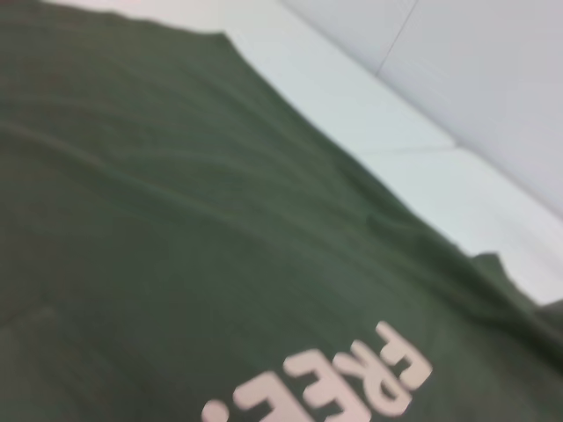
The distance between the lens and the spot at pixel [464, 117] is 0.828 m.
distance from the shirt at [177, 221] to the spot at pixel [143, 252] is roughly 0.045 m
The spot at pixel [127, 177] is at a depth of 0.385 m.
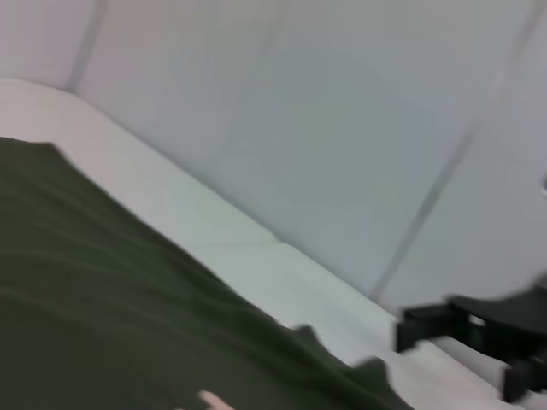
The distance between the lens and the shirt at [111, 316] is 0.428 m.
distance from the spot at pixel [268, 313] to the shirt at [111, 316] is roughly 0.214 m
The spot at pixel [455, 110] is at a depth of 0.798 m.
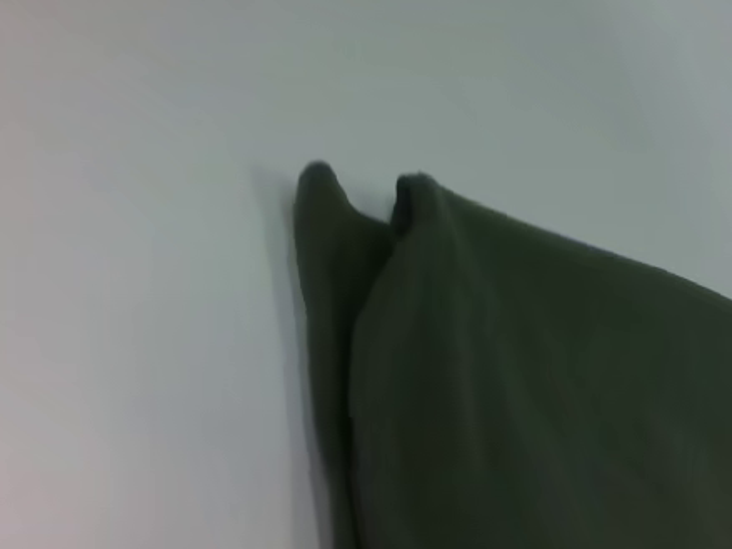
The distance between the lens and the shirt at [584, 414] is 0.358 m.
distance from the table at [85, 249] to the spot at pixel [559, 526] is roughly 0.160 m
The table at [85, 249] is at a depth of 0.286 m.
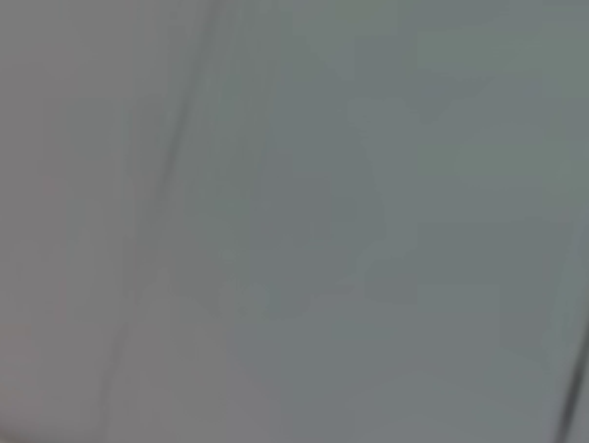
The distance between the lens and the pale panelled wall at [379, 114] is 0.933 m.
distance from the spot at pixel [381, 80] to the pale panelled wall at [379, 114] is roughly 0.027 m
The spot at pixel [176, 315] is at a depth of 0.994 m.
